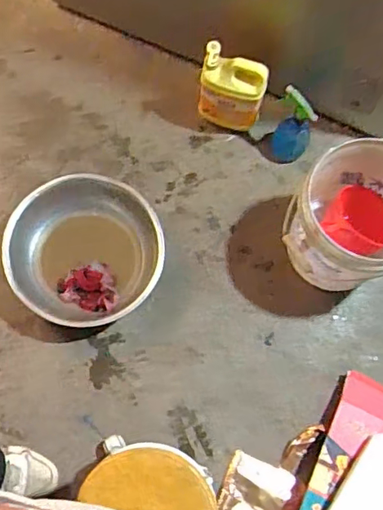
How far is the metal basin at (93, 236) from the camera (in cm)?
125.7
